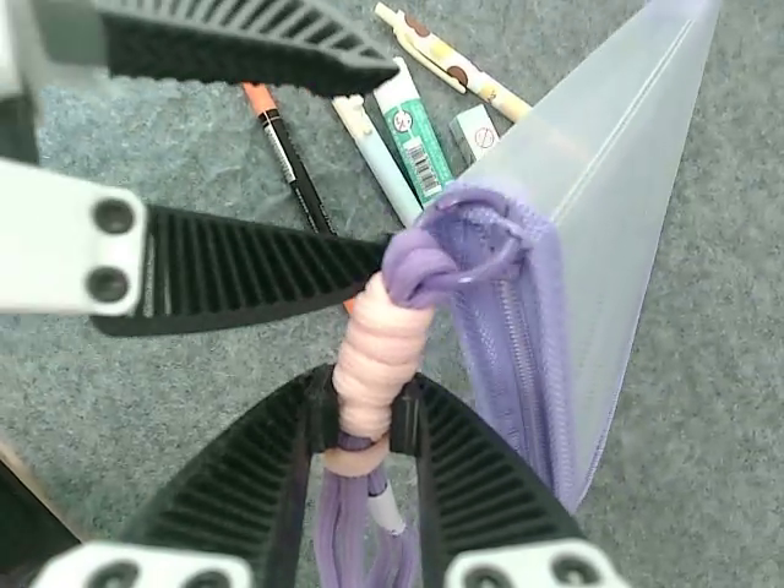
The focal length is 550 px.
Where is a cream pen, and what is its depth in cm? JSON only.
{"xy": [447, 63], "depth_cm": 27.8}
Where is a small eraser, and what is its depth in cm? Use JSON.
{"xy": [478, 126], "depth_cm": 27.4}
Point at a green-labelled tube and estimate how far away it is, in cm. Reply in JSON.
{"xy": [415, 129], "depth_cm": 26.5}
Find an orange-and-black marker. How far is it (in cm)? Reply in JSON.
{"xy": [284, 147], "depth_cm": 26.2}
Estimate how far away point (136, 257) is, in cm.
9.3
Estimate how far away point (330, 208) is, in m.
0.28
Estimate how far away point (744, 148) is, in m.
0.32
